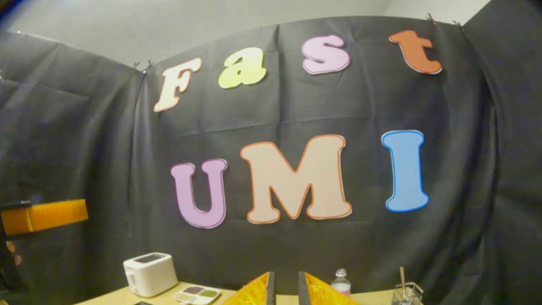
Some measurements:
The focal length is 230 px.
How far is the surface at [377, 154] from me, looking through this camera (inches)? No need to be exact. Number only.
26
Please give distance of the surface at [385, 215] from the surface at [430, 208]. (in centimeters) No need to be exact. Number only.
17
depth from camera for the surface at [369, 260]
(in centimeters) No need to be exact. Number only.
58
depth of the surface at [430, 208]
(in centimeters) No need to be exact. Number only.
57
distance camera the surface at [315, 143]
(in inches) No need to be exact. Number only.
28
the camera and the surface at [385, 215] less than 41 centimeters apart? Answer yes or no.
No
